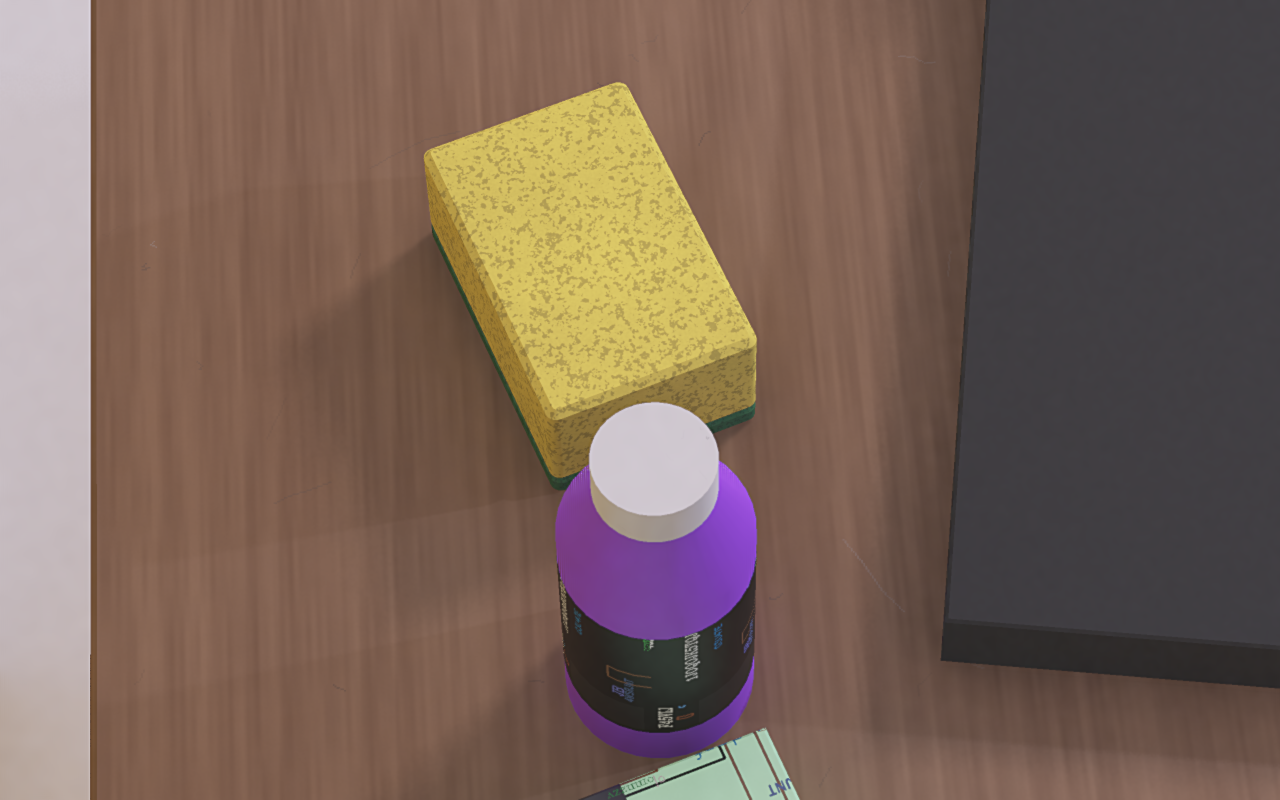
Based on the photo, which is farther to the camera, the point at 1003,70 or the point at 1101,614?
the point at 1003,70

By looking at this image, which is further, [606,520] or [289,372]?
[289,372]

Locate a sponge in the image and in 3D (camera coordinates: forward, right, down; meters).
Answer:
[588, 275], at (1.029, -0.013, -0.032)

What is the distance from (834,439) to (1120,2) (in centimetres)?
14.9

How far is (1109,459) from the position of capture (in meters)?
1.018

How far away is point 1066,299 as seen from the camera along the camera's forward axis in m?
1.042

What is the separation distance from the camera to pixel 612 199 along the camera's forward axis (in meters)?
1.041

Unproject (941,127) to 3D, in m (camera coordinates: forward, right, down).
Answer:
(1.099, 0.083, -0.075)

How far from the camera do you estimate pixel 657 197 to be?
3.415 ft

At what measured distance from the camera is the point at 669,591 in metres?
0.933

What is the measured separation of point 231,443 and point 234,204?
7.5cm

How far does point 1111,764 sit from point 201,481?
0.817 ft

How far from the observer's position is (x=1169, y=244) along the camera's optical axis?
41.35 inches

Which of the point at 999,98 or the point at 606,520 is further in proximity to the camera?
the point at 999,98

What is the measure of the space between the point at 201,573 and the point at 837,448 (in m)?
0.170

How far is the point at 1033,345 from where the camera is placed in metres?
1.035

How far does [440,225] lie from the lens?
1063 mm

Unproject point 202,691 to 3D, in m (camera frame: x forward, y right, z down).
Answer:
(1.016, -0.112, 0.075)
